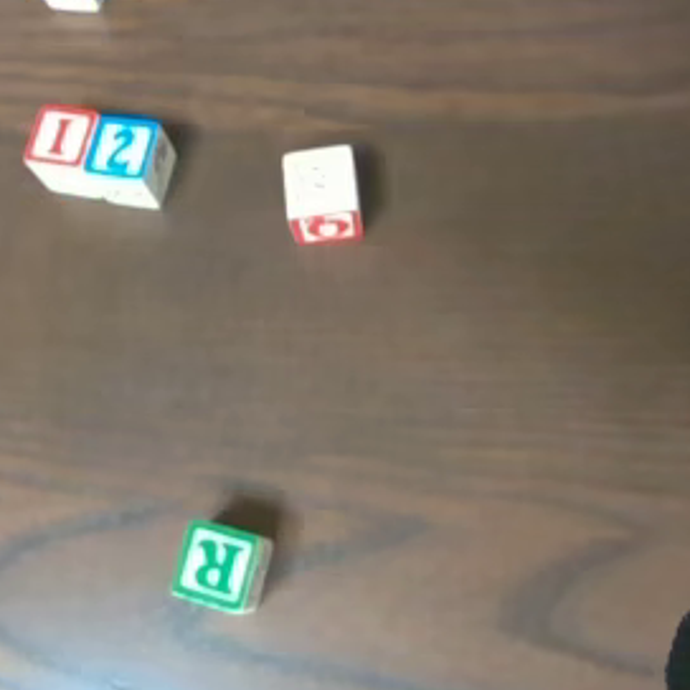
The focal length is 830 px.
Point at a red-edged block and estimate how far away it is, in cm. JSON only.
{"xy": [64, 125], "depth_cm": 37.6}
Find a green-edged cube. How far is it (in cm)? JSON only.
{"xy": [221, 569], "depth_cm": 31.3}
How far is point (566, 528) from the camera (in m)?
0.321
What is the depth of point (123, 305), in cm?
38.3
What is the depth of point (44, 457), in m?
0.371
